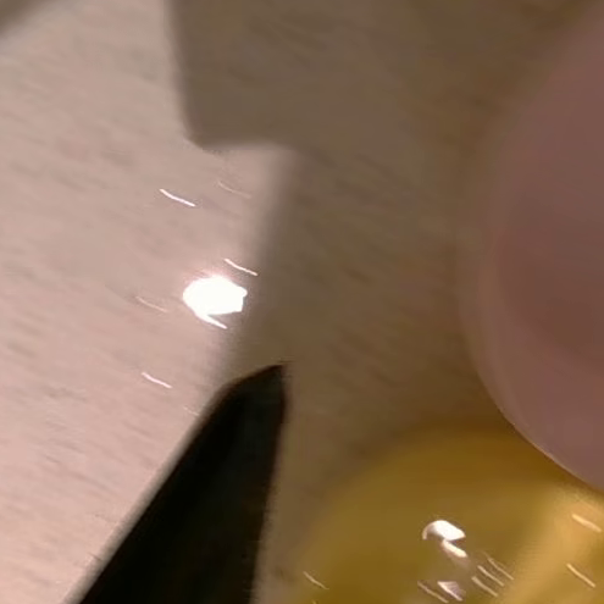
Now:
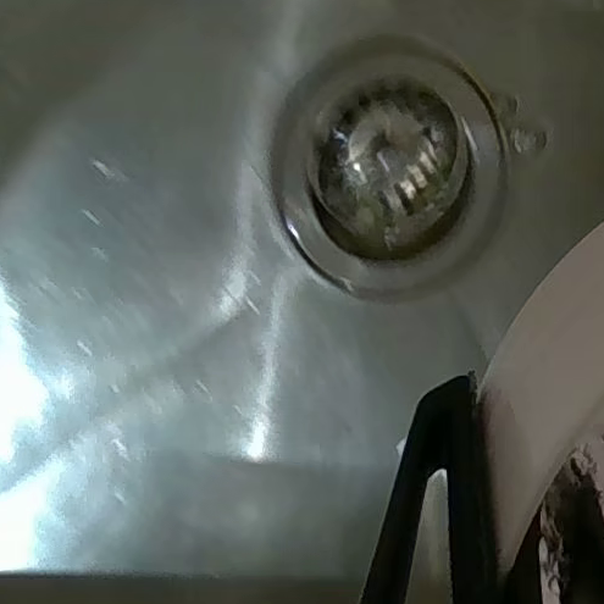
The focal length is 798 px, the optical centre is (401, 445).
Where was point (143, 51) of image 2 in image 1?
out of view
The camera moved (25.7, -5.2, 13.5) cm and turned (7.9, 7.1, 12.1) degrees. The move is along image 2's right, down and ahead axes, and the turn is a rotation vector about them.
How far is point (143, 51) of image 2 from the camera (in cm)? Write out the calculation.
Match in image 1: out of view, so can't triangulate
Depth by eye ~ 32.3 cm
